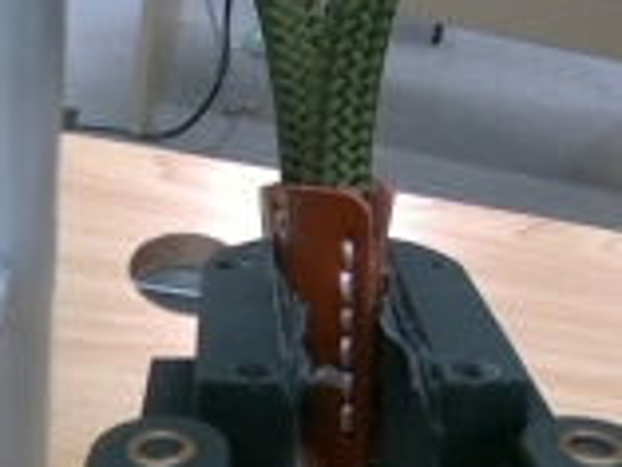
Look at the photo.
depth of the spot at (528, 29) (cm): 155.6
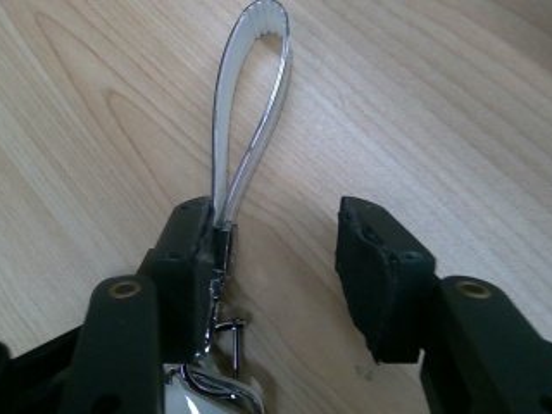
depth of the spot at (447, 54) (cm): 12.9
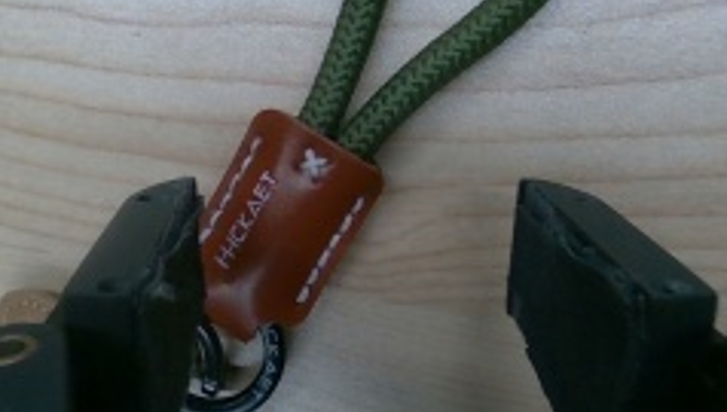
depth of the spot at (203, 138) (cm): 12.2
